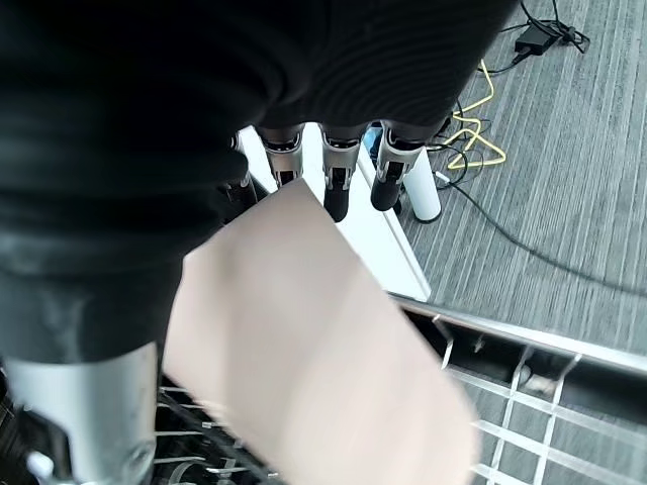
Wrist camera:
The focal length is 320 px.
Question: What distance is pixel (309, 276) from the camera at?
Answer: 10.6 centimetres.

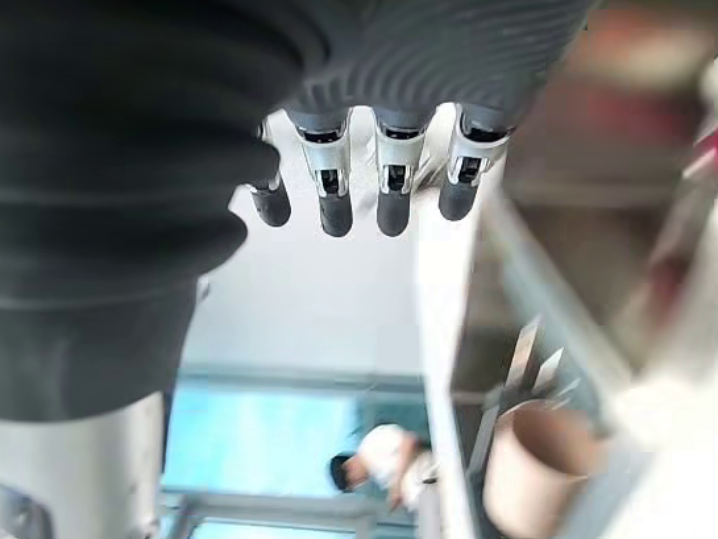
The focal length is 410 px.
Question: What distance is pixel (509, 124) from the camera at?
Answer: 12.2 centimetres.

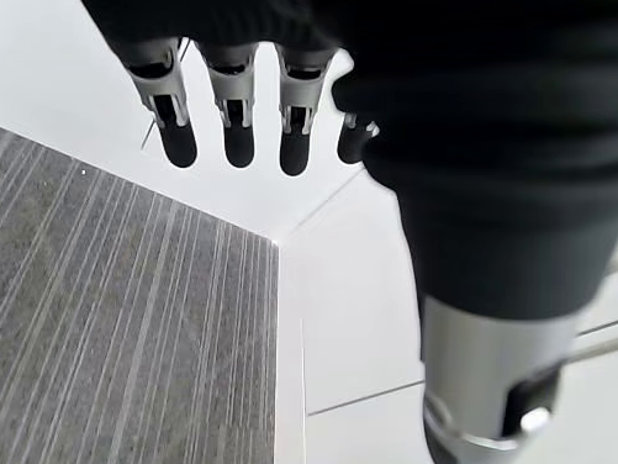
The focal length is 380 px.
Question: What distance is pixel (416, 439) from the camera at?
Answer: 44.9 centimetres.

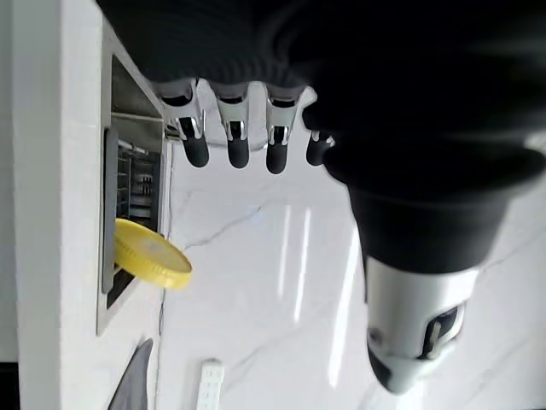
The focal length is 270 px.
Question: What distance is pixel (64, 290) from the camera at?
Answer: 25.5 centimetres.

